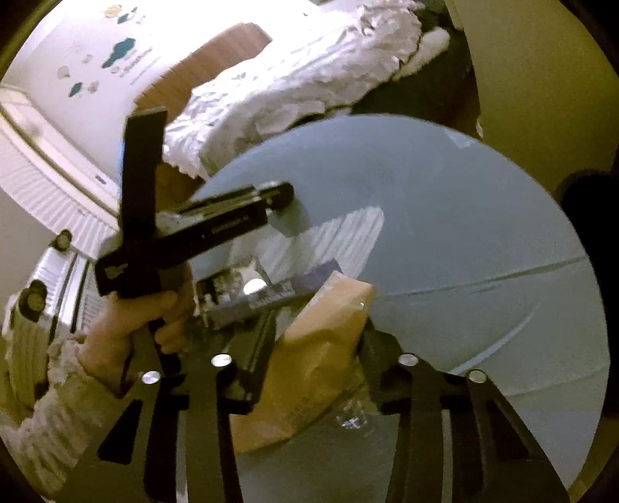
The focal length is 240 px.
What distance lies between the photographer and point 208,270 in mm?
245

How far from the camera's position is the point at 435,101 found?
0.63 metres

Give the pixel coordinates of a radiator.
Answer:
(50, 186)

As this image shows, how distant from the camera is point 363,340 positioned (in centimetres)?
9.8

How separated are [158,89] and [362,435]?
2568mm

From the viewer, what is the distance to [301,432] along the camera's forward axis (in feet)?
0.40

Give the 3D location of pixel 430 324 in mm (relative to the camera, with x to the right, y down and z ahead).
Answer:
(67, 37, 118)

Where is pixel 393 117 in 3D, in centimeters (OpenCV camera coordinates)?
(8.5, -14.5, 20.6)

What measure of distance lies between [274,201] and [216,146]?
416mm

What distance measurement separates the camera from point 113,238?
11.5 centimetres

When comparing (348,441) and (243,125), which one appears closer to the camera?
(348,441)

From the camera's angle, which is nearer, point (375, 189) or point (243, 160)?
point (375, 189)

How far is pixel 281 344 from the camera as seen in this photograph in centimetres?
10.8

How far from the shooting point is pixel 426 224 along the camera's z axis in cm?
14.4

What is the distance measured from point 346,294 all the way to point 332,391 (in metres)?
0.05

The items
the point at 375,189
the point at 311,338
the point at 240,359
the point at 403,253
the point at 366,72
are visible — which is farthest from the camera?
the point at 366,72

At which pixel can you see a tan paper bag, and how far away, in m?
[317, 348], 0.100 m

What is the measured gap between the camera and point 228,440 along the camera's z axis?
50 millimetres

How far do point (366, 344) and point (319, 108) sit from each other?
536 mm

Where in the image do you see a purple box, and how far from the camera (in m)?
(271,294), 0.162 m
